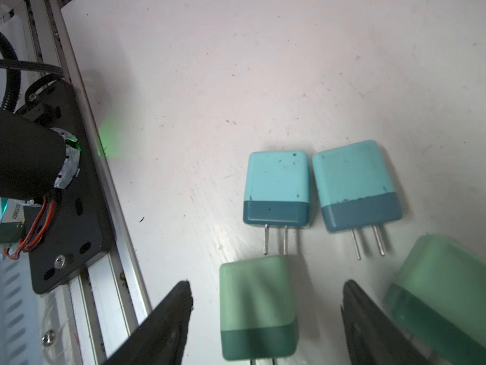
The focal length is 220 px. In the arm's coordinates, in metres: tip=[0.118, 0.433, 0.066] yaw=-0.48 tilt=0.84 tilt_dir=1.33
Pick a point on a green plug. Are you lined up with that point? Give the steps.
Green plug: at (257, 299)
Where the gripper would land if it went straight down: (278, 282)
Gap right in the image: about -0.012 m
Gap up in the image: about -0.009 m
Image right, in the arm's axes = (cos(yaw), sin(yaw)) = (cos(-0.48), sin(-0.48)) = (0.887, -0.462)
Image up, in the arm's axes = (-sin(yaw), cos(yaw)) = (0.462, 0.887)
Move = gap right * image right + gap up * image up = -0.012 * (0.887, -0.462) + (-0.009) * (0.462, 0.887) = (-0.015, -0.002) m
Goal = tip + move = (0.118, 0.433) + (-0.015, -0.002) = (0.103, 0.431) m
Distance to move = sqrt((-0.015)^2 + (-0.002)^2) = 0.015 m
Lined up (within 0.02 m)? 0.015 < 0.02, so yes
